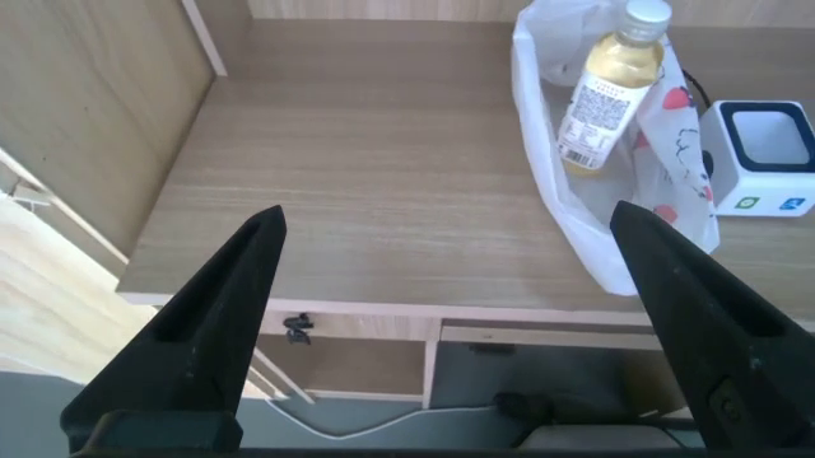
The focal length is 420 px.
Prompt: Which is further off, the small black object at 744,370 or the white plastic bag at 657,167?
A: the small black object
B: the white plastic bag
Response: B

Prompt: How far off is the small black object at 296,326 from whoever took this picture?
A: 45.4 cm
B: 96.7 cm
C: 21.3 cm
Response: A

